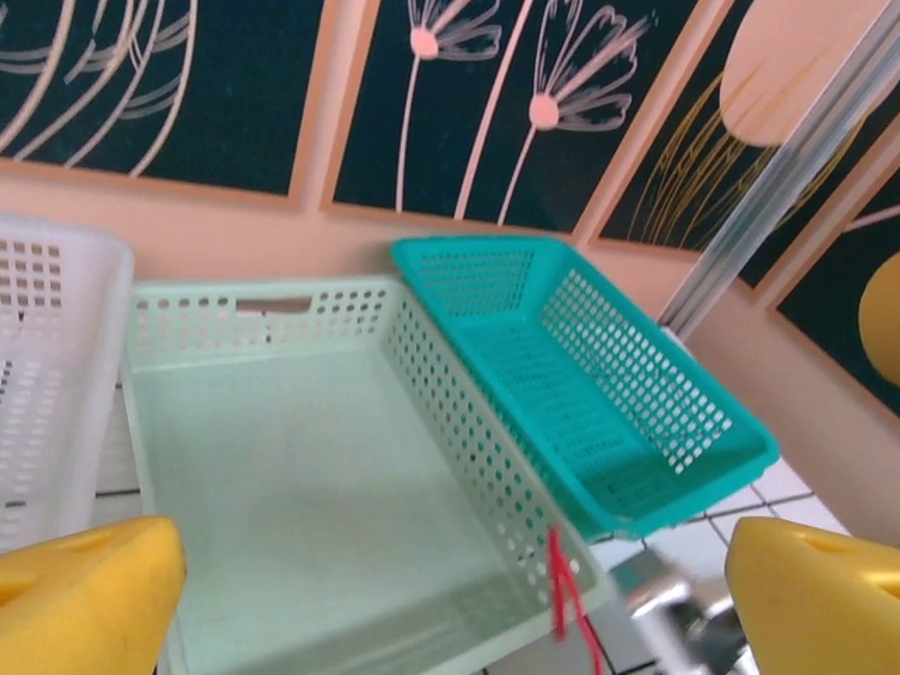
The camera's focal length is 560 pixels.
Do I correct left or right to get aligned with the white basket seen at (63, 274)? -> From what I can see, left.
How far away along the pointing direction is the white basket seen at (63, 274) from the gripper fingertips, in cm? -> It's 31.9 cm.
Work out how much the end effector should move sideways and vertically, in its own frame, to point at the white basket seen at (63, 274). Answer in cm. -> The in-plane displacement from the gripper axis to the white basket seen at (63, 274) amounts to 28.9 cm to the left and 6.6 cm down.
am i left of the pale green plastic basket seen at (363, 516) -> No.
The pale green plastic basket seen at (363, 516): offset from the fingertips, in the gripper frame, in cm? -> Go 6.8 cm to the left, 24.0 cm down and 25.5 cm forward.
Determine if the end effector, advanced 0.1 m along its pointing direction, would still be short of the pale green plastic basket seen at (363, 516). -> Yes.
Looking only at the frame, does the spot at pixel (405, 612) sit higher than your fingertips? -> No.
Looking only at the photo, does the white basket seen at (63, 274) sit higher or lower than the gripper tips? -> The white basket seen at (63, 274) is higher in the photo.
